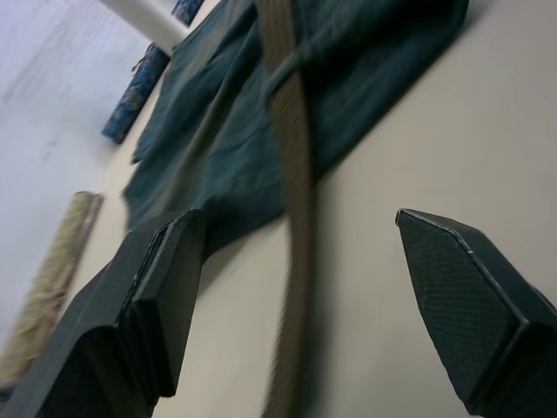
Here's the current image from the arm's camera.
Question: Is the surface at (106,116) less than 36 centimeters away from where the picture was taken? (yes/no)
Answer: no

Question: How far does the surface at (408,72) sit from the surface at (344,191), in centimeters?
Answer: about 6.4 centimeters

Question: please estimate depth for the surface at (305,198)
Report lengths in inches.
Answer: about 6.7 inches

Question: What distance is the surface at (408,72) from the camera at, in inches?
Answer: about 6.3 inches

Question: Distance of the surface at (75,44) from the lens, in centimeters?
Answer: about 70.0 centimeters

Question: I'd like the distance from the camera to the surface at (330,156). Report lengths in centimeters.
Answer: about 17.5 centimeters

